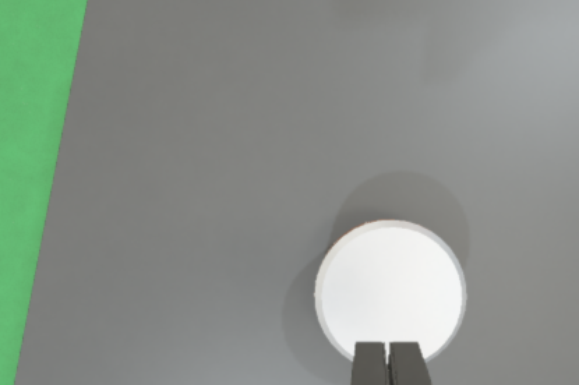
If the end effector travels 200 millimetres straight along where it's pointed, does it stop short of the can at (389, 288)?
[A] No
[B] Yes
[A]
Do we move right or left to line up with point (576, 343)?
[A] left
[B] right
[B]
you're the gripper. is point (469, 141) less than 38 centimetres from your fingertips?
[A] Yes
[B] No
[A]
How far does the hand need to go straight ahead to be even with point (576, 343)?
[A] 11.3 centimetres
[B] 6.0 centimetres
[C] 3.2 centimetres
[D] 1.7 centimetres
[A]
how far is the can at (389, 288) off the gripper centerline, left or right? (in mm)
Right by 11 millimetres
